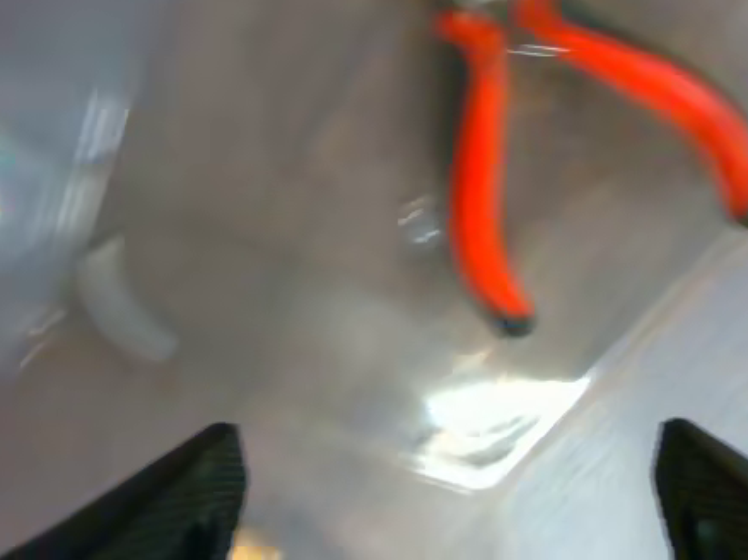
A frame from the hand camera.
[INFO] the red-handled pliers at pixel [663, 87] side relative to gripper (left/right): right
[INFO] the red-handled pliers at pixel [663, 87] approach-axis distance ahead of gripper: 71 mm
